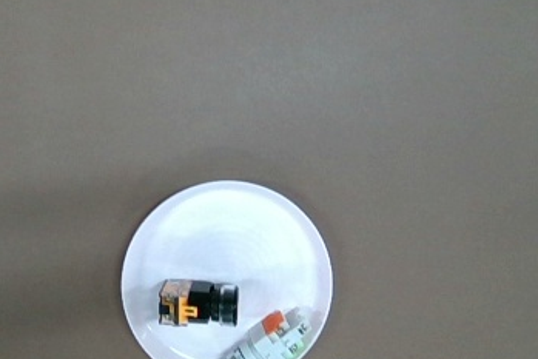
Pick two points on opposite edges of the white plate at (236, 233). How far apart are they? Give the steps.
Real size ~ 18.6 cm
Opposite edges: (122, 284), (332, 284)
Size in the image = 332 - 122 = 210 px
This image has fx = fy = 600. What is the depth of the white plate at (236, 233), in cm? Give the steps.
Distance = focal length * real size / size in the image = 600 * 18.6 / 210 = 53.1 cm
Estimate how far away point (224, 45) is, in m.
0.526
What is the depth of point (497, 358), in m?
0.545
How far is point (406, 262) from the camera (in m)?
0.539
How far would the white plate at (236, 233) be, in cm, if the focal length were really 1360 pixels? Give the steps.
Distance = focal length * real size / size in the image = 1360 * 18.6 / 210 = 120.5 cm
